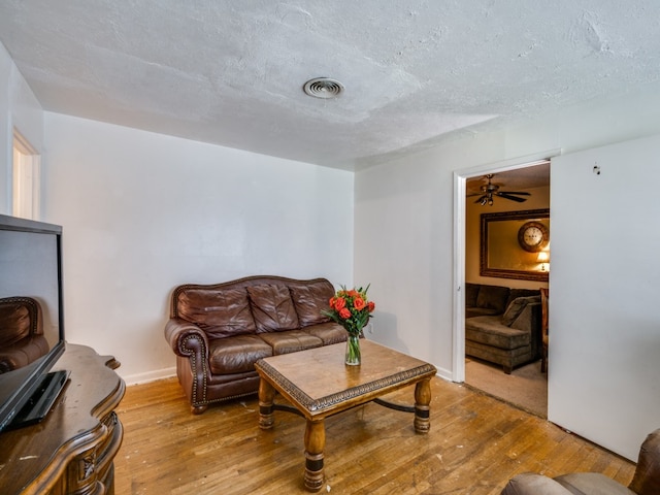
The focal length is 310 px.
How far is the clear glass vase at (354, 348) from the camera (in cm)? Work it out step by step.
Endpoints: (354, 334), (352, 366)
Real size ≈ 22.2 cm
Apparent size = √((354 − 352)² + (366 − 334)²) = 32 px
Depth = focal length × real size ÷ apparent size = 310 × 22.2 ÷ 32 = 215.1 cm
